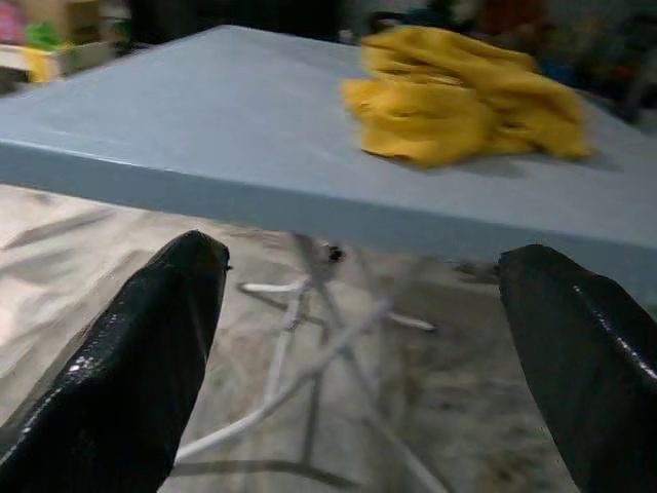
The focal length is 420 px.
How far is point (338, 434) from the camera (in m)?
0.934
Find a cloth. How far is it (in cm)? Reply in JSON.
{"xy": [448, 98], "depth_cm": 41.8}
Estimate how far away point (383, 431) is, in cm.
95.4
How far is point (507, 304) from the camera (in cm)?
9.7
